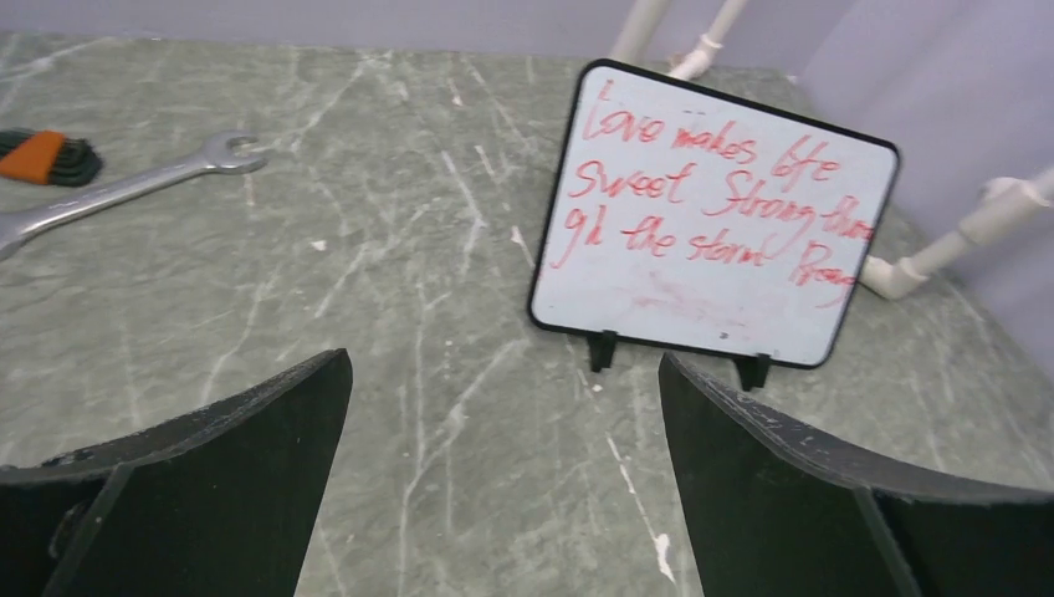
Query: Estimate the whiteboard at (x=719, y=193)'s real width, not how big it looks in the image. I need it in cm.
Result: about 20.9 cm
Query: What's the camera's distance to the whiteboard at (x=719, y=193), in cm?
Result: about 43.7 cm
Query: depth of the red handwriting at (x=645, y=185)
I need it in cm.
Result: about 42.3 cm
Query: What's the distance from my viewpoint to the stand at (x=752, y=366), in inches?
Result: about 19.1 in
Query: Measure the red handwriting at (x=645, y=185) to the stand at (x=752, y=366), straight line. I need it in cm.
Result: about 19.7 cm
